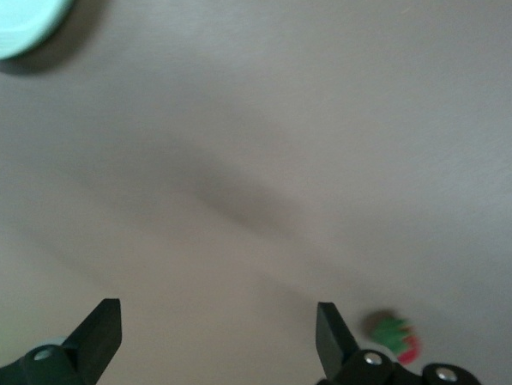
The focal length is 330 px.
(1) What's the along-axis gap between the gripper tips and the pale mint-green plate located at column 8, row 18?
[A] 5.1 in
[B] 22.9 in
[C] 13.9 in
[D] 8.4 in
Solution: [A]
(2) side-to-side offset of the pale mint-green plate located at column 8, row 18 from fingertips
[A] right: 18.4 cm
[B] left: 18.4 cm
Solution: [B]
